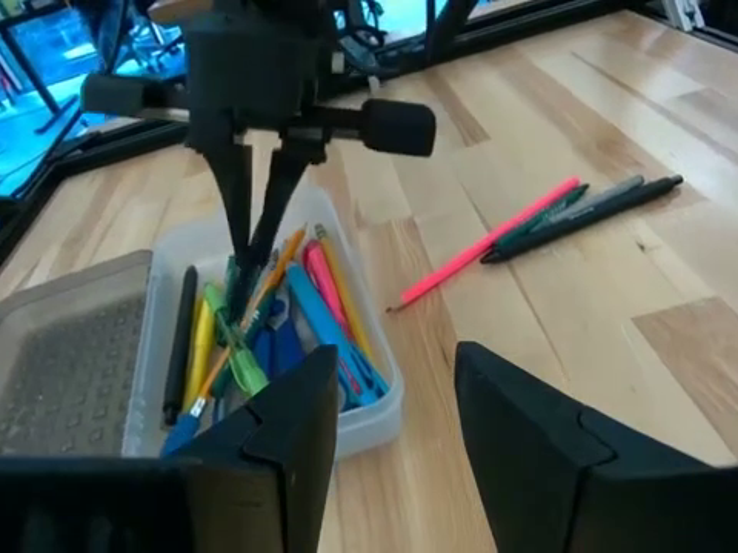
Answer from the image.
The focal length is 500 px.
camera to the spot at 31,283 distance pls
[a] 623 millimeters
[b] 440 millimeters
b
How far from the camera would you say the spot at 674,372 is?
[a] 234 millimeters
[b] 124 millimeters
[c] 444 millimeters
a
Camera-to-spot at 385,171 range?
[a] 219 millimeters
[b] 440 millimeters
b
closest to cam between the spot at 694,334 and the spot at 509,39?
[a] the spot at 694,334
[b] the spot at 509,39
a
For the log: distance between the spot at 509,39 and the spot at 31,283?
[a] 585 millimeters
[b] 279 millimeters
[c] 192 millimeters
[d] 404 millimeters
a
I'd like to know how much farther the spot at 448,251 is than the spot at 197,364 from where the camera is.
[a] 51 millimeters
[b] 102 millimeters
a
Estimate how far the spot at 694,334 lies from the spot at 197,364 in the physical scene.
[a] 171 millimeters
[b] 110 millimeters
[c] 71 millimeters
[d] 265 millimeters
d
